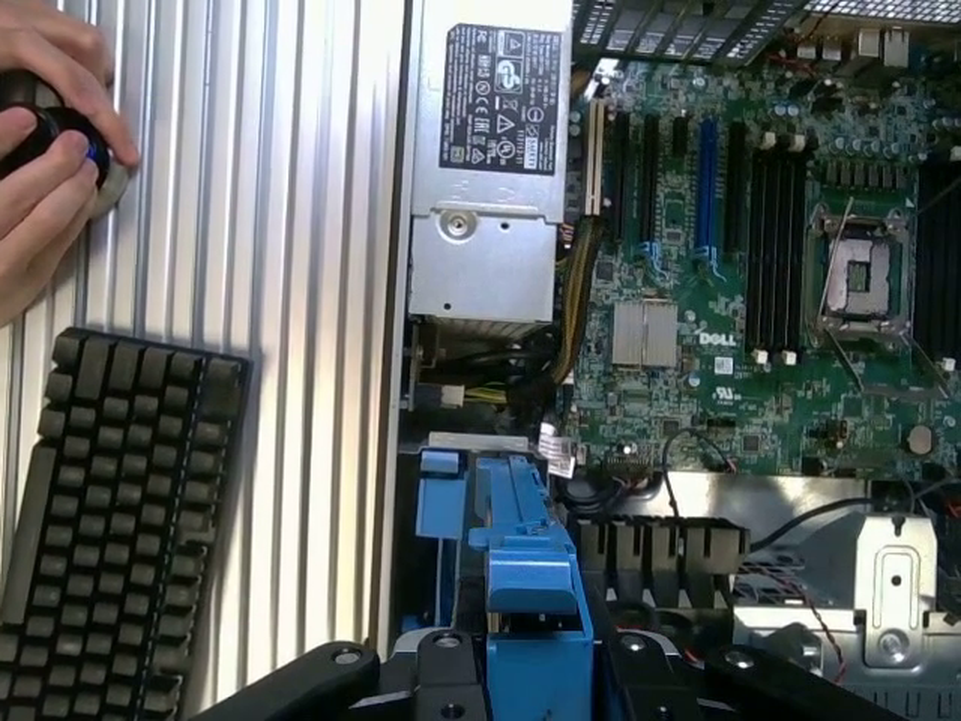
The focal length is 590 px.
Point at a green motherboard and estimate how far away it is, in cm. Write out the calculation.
Location: (862, 409)
Endpoints: (761, 474), (775, 68)
Size in pixels = √((775 - 761)² + (474 - 68)²) = 406 px
True size ≈ 28.3 cm
Distance from the camera = focal length × true size / size in pixels = 590 × 28.3 / 406 = 41.1 cm
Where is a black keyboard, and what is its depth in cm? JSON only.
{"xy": [114, 536], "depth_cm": 37.2}
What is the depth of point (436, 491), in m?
0.259
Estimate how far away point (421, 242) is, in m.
0.250
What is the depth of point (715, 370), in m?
0.403
